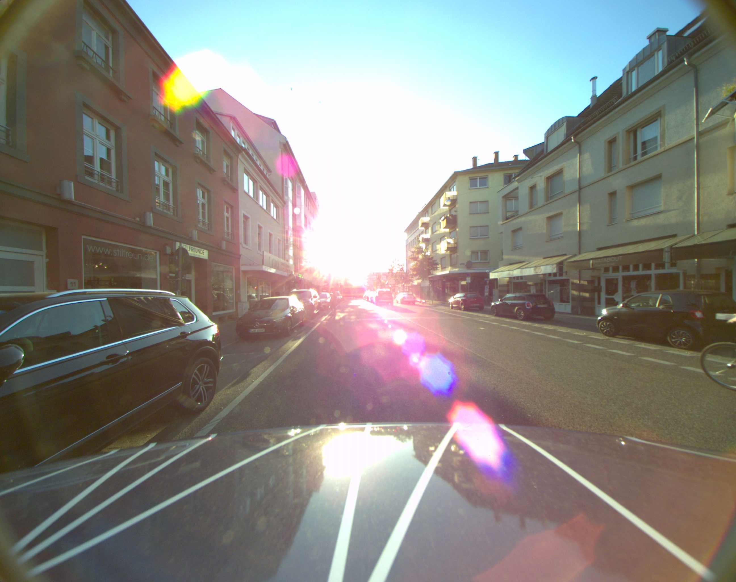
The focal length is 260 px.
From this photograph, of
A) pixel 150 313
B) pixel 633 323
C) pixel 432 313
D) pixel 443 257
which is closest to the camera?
pixel 150 313

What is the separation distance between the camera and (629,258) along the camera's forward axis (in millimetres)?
11150

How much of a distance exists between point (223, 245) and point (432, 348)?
11.6 m

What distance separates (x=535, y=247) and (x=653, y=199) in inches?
290

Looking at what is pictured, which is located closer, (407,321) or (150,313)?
(150,313)

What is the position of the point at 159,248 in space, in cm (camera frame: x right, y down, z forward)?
(-724, -155, 892)

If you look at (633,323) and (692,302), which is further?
(633,323)

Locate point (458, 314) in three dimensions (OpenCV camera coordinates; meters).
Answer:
(6.13, 1.41, 17.82)

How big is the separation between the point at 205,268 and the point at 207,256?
1.83ft

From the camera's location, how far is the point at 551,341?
842 centimetres

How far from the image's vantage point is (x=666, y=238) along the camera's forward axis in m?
11.0

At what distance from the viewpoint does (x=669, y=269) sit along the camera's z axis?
11078 millimetres

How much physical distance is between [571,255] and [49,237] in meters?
22.0

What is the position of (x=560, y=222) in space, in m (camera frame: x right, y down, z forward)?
(12.49, -4.66, 16.91)

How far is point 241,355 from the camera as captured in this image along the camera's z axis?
288 inches

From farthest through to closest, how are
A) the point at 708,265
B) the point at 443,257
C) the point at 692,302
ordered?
the point at 443,257, the point at 708,265, the point at 692,302

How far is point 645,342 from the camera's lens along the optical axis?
8266 mm

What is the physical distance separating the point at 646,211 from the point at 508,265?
10.5m

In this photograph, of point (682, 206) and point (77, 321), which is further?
point (682, 206)

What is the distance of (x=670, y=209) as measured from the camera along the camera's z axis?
1081 centimetres

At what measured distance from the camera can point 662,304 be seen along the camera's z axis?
27.2 feet

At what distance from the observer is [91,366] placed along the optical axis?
7.13 ft

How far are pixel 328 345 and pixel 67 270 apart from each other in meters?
6.50
